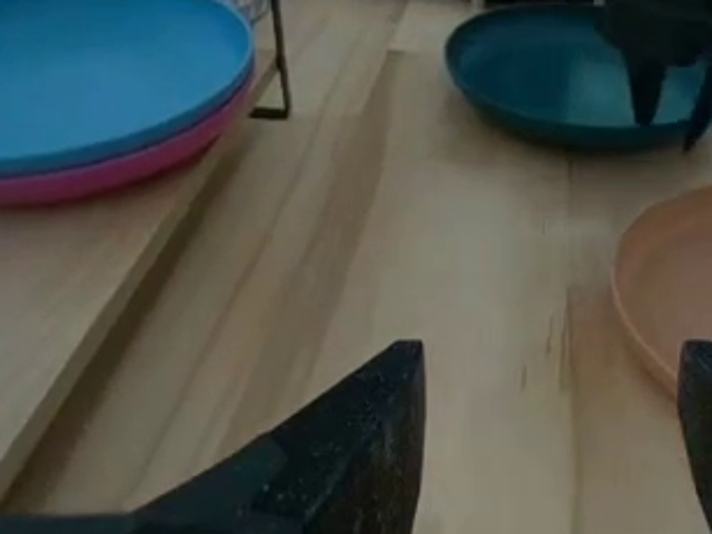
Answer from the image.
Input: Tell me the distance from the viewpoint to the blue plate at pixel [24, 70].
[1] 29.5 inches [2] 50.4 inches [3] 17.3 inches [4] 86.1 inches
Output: 3
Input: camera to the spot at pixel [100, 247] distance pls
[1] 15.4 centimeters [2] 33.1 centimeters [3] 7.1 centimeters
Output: 2
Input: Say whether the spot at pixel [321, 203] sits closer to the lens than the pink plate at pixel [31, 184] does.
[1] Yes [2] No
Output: 2
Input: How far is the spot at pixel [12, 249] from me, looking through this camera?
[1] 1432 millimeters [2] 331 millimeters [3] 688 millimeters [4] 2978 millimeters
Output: 2
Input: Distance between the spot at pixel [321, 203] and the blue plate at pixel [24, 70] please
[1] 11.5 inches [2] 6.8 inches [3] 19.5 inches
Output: 2
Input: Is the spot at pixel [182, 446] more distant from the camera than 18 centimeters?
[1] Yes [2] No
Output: 1
